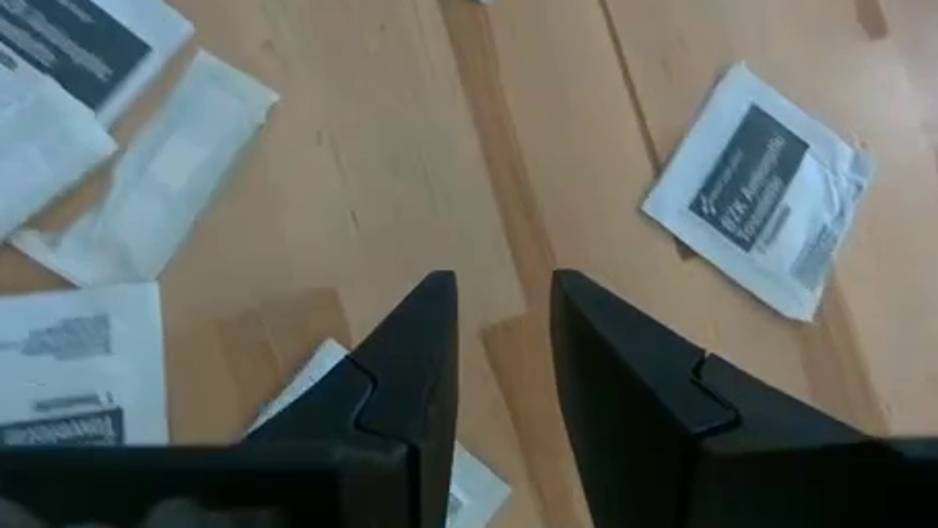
### Estimate the white packet at (761, 186)'s real width, not how big it looks in the image. Use centimetres. Number only.
5.2

### Quick one: depth of the white packet at (761, 186)? Use centimetres. Number only.
18.1

